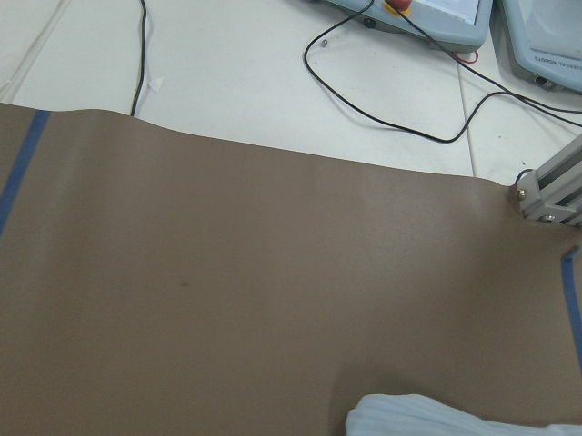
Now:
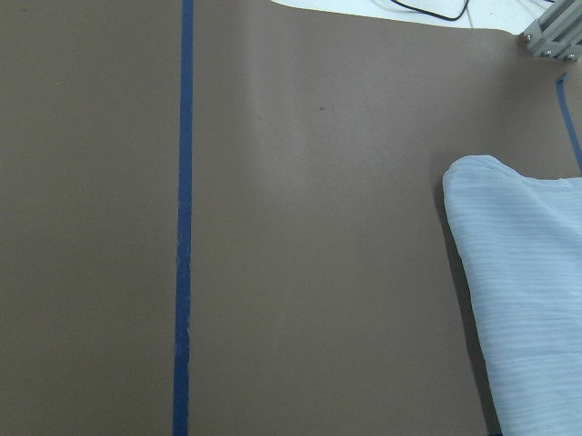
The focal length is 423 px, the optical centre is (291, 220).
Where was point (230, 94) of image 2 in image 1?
[50, 256]
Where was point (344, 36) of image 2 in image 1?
[250, 178]
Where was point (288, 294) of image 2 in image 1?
out of view
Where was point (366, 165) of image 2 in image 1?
[227, 385]
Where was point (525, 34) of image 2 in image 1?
[518, 188]
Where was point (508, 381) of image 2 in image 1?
out of view
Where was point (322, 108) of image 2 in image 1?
[185, 285]
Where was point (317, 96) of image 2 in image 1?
[183, 266]
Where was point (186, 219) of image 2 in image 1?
out of view
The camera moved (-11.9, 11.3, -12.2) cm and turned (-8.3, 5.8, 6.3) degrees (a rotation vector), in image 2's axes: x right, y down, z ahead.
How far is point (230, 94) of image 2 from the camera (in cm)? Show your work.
Same point in image 1: (50, 256)
Lens distortion: small
With the camera's turn undone = (50, 256) rotated by (8.3, -5.8, -6.3) degrees = (-6, 225)
Disparity in x = -6 - 230 = -236 px
Pixels from centre = -6 - 291 = -297 px
Depth = (focal length * move right - pixels from centre * move ahead) / disparity = (423 * (-11.9) - (-297) * (-12.2)) / (-236) = (-5033.7 - 3623.4) / (-236) = -8657.1 / (-236) = 36.7 cm
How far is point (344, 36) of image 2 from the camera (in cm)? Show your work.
Same point in image 1: (250, 178)
Lens distortion: small
With the camera's turn undone = (250, 178) rotated by (8.3, -5.8, -6.3) degrees = (197, 121)
Disparity in x = 197 - 344 = -147 px
Pixels from centre = 197 - 291 = -94 px
Depth = (focal length * move right - pixels from centre * move ahead) / disparity = (423 * (-11.9) - (-94) * (-12.2)) / (-147) = (-5033.7 - 1146.8) / (-147) = -6180.5 / (-147) = 42.0 cm
